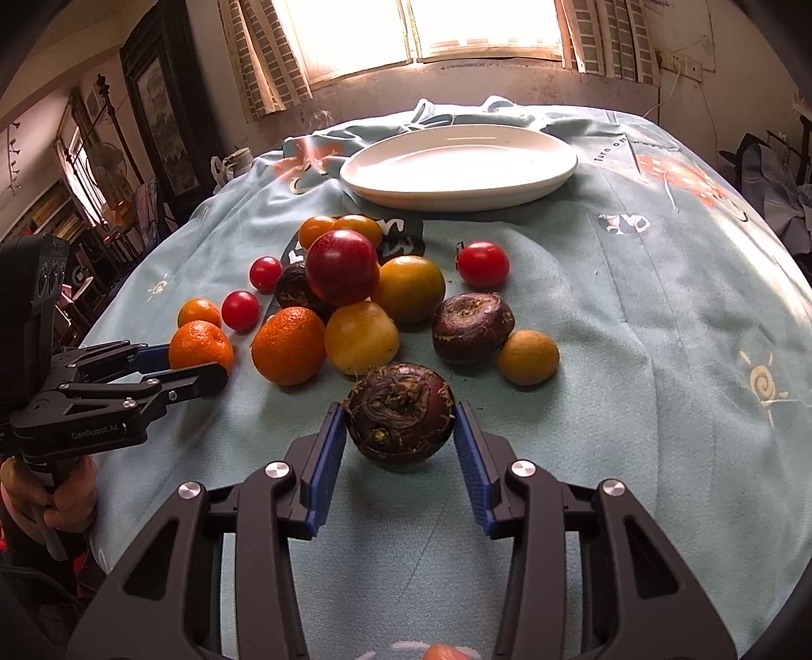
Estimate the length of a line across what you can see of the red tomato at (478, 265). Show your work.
True span ≈ 3.3 cm
Opposite edges: (455, 265), (509, 265)
Span in pixels = 509 - 455 = 54 px
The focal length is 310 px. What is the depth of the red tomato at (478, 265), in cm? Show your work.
Depth = focal length × true span / span in pixels = 310 × 3.3 / 54 = 18.9 cm
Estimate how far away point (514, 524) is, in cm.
6.2
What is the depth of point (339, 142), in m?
0.43
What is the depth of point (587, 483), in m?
0.09
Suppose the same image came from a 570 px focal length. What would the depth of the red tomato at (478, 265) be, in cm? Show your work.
Depth = focal length × true span / span in pixels = 570 × 3.3 / 54 = 34.8 cm
